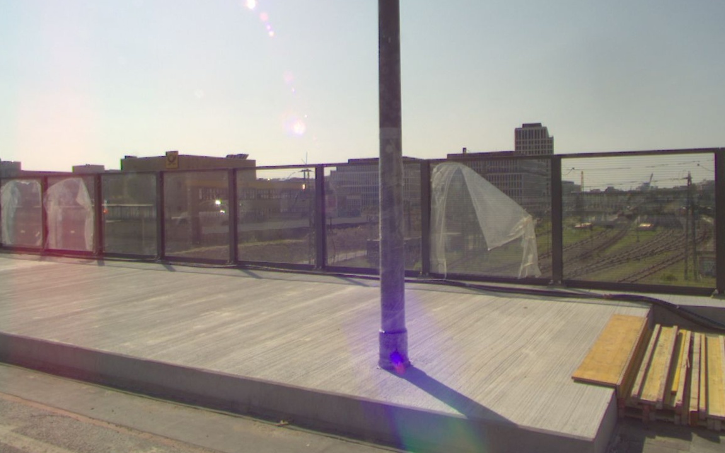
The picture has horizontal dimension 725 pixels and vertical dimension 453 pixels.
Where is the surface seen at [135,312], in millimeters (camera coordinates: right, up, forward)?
(-2758, -1000, 7453)

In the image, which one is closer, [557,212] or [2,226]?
[557,212]

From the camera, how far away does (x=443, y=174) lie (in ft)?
31.9

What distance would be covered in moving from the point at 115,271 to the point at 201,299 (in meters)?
3.69

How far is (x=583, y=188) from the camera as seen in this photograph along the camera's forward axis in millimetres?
8730

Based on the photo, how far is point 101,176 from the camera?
1380 centimetres

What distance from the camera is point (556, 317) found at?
276 inches

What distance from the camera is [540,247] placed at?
9.18m

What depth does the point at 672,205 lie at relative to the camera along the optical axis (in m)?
8.23

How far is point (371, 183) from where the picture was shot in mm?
10366

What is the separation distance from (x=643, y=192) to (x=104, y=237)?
35.9ft

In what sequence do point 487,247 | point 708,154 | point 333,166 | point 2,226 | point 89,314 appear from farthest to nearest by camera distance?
point 2,226, point 333,166, point 487,247, point 708,154, point 89,314

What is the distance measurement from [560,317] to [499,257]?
2431 mm

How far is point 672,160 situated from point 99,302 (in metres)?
7.72

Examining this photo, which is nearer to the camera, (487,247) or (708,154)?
(708,154)

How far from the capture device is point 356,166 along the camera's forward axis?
1046 centimetres

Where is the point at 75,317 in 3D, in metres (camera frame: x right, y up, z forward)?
(-3.38, -1.03, 7.21)

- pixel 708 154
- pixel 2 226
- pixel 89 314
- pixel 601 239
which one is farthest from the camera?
pixel 2 226

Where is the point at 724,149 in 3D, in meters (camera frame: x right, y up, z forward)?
(4.54, 0.94, 7.94)

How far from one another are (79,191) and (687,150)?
40.1ft

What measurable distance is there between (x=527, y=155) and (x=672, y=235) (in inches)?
84.6

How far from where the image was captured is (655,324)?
760 centimetres
